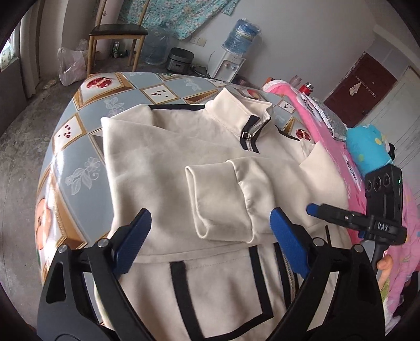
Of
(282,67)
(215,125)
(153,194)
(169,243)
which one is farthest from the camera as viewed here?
(282,67)

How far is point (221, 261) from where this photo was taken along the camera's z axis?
0.170 meters

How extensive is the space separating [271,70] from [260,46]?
42.8cm

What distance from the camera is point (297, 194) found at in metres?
0.278

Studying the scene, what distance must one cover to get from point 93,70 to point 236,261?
154.8 centimetres

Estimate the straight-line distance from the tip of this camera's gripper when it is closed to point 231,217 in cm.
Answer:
8.3

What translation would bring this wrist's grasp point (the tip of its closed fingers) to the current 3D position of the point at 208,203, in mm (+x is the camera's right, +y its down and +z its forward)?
(-3, 9, 64)

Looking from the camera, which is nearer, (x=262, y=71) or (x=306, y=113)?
(x=306, y=113)

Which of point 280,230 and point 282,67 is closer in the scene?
point 280,230

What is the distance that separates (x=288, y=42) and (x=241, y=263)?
90.00 inches

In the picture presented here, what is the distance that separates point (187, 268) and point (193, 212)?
0.068 m

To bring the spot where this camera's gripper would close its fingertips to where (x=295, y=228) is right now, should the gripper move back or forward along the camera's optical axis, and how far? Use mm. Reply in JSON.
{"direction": "back", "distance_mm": 43}

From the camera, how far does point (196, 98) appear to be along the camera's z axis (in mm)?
352

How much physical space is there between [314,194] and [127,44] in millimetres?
1822

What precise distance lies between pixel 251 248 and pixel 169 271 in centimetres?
11.4

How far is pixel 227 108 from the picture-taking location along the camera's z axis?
0.976 ft

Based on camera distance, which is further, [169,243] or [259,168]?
[259,168]

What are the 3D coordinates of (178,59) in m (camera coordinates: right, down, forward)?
(-0.287, -0.955, 1.191)

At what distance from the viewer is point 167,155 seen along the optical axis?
0.709 ft

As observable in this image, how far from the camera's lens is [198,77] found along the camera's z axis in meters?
0.418

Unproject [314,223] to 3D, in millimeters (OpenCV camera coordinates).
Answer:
(205, 111, 259)

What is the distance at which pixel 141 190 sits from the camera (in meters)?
0.170

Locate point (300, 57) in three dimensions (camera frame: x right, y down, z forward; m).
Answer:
(1.238, -1.526, 1.582)

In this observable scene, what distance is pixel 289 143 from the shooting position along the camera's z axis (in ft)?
1.340

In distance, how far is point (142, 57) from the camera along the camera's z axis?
1198 millimetres

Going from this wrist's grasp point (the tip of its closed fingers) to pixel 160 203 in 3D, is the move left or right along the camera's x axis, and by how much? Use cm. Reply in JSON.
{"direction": "left", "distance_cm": 5.7}

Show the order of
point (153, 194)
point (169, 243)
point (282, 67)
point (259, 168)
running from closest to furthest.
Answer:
point (169, 243), point (153, 194), point (259, 168), point (282, 67)
